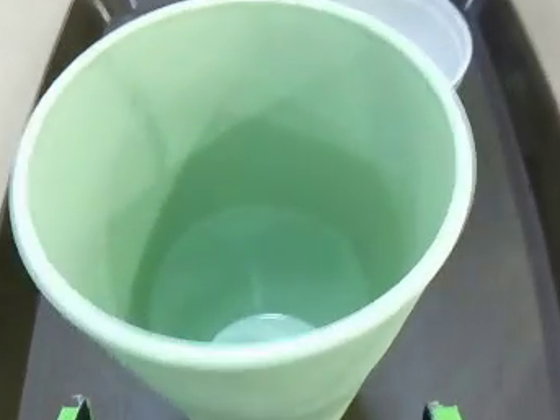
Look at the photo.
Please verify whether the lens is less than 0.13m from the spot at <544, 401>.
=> No
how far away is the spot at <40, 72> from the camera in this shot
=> 36.7cm
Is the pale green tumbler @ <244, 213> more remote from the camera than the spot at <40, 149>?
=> Yes
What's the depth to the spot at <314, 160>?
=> 16.9cm
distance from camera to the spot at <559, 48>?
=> 36.5cm
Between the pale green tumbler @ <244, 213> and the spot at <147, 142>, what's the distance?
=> 5.0cm
